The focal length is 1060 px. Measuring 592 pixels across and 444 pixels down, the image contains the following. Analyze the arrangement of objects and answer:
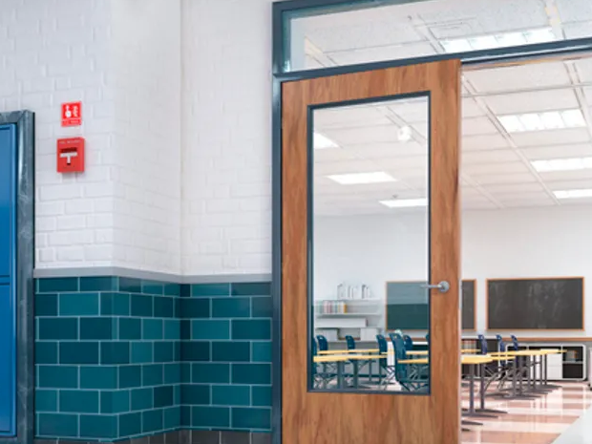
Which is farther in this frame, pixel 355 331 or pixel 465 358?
pixel 465 358

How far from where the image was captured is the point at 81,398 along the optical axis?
5.93m

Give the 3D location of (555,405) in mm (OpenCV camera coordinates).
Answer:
(2743, 1943, 11480)

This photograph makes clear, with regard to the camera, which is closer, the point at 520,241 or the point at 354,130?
the point at 354,130

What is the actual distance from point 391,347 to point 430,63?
164cm

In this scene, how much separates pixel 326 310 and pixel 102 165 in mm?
1587

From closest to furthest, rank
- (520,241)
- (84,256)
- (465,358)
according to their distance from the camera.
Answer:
(84,256) → (465,358) → (520,241)

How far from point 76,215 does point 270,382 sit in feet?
5.08

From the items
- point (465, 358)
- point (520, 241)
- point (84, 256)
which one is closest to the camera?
point (84, 256)

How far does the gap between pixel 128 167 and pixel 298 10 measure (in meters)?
1.49

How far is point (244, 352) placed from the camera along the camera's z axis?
21.4 ft

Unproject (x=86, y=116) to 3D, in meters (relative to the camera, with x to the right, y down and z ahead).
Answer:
(-1.21, -0.61, 6.07)

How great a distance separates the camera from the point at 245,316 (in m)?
6.55

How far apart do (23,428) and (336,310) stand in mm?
1938

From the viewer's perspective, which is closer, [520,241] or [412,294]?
[412,294]

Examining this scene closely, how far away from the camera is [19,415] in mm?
5990

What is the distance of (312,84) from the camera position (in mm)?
6443

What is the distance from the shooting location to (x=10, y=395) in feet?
19.7

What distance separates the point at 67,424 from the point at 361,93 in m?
2.57

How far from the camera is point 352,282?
637cm

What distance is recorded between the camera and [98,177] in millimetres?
6016

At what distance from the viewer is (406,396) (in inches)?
240

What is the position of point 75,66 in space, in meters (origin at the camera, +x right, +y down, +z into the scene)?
(-1.28, -0.91, 6.11)
